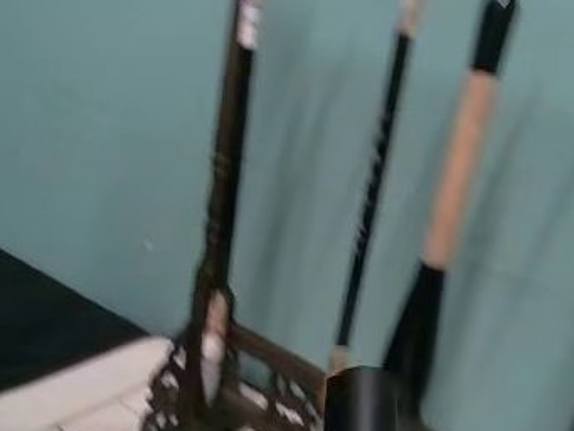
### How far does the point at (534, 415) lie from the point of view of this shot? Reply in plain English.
39.3 centimeters, roughly.

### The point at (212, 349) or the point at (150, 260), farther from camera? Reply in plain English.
Probably the point at (150, 260).

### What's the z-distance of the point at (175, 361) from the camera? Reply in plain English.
Close to 40.5 centimeters.

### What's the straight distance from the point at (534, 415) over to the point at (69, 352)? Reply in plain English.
About 36.0 centimeters apart.

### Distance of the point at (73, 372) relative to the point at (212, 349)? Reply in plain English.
That's roughly 18.4 centimeters.

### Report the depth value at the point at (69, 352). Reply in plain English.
The point at (69, 352) sits about 54.1 centimeters away.

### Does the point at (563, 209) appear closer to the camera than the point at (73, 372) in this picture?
Yes.

